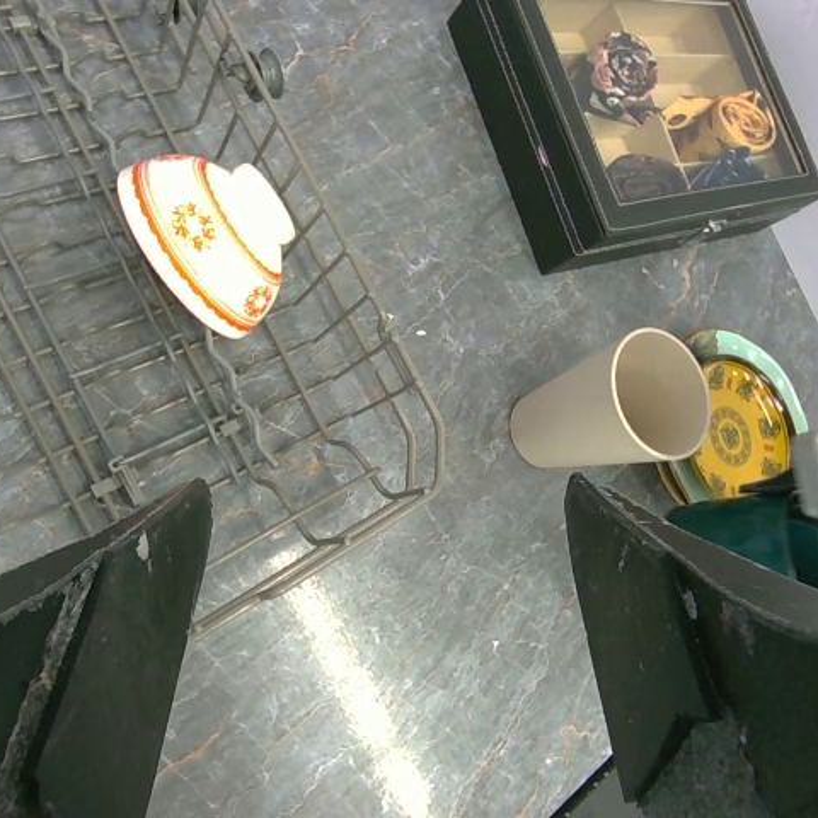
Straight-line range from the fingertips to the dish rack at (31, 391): 0.313 m.
